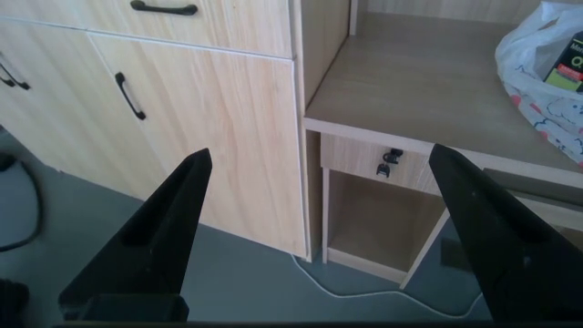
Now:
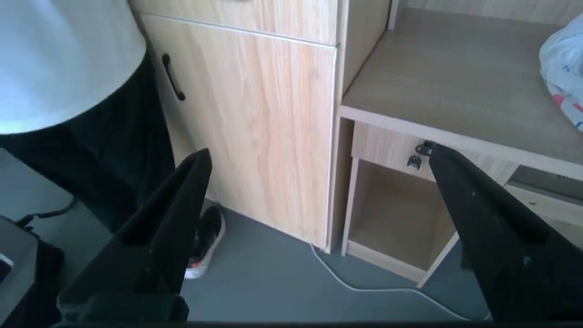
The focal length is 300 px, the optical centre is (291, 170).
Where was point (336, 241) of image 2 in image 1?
[316, 250]
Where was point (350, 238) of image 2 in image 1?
[329, 246]
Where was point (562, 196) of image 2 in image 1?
[527, 194]
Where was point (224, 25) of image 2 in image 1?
[176, 41]
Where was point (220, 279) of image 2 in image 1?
[200, 299]
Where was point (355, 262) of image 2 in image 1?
[337, 269]
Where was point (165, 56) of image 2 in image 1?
[118, 74]
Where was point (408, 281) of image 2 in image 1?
[391, 283]
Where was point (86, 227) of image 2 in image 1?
[52, 256]
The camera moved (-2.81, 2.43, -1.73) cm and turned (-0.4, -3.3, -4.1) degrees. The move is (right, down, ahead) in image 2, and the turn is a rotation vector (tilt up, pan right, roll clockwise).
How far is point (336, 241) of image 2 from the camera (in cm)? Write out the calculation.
In image 1: (316, 250)
Lens distortion: small
Without the rotation = (316, 250) rotated by (0.4, 3.3, 4.1) degrees = (328, 250)
Parallax in y = 250 - 241 = 9 px, too small to triangulate
Depth by eye ≈ 95.4 cm
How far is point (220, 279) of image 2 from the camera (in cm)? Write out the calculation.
In image 1: (200, 299)
Lens distortion: small
Without the rotation = (200, 299) rotated by (0.4, 3.3, 4.1) degrees = (210, 288)
Parallax in x = 210 - 220 = -10 px
Pixels from centre = 210 - 291 = -81 px
Depth = (focal length × move right - pixels from centre × move ahead) / parallax = (300 × (-2.81) - (-81) × (-1.73)) / (-10) = (-843 - 140.13) / (-10) = -983.13 / (-10) = 98.3 cm
